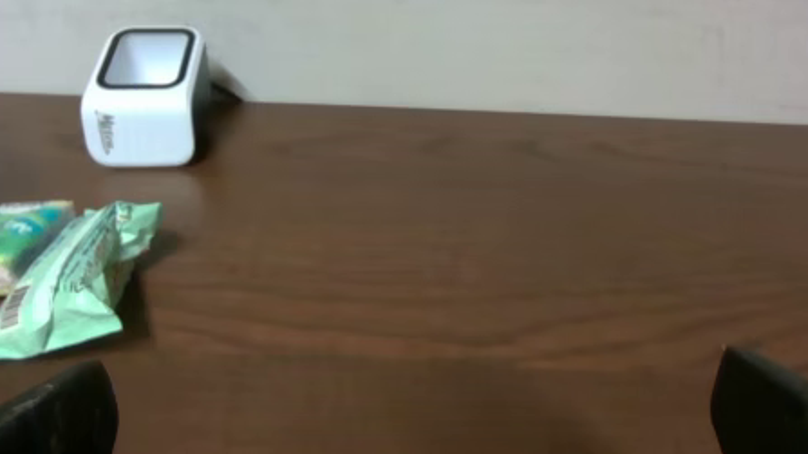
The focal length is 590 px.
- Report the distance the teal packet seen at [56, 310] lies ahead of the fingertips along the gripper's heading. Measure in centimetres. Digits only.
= 17.4
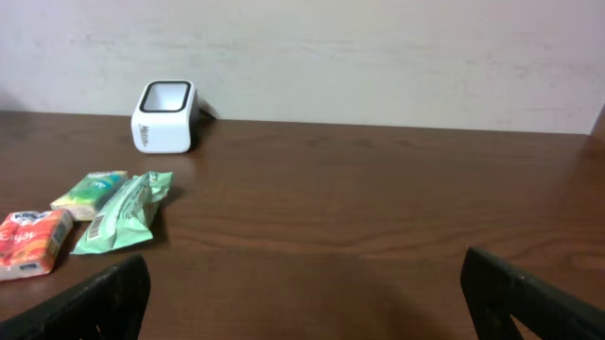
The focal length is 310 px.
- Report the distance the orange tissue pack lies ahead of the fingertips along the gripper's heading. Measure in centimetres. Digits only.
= 17.0
